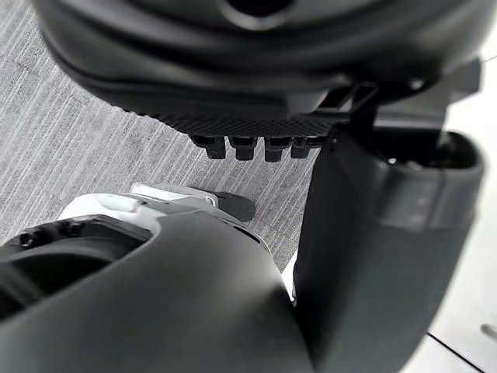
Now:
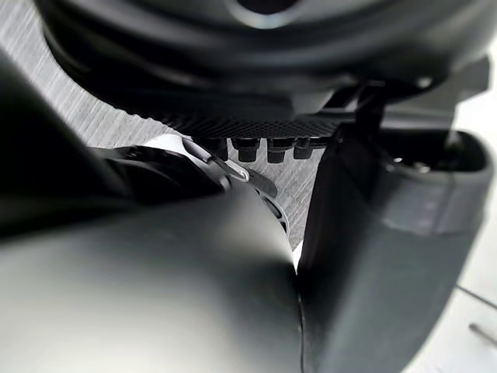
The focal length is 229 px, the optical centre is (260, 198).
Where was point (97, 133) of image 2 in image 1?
[67, 182]
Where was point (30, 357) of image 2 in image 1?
out of view
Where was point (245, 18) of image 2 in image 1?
moved
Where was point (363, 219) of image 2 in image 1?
on the gripper
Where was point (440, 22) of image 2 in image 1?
on the gripper
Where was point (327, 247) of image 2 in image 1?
on the gripper
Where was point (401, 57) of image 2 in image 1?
on the gripper
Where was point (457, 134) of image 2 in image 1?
on the gripper
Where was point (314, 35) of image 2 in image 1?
on the gripper
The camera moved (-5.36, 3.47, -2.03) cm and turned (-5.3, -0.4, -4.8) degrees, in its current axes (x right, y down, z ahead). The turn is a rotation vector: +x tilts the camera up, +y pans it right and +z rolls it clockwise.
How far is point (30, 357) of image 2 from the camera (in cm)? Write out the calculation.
Same point in image 1: out of view, so can't triangulate
Depth by eye ≈ 3.0 cm
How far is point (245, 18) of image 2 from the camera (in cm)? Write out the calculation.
Same point in image 1: it moved, so can't triangulate
Depth by eye ≈ 3.8 cm
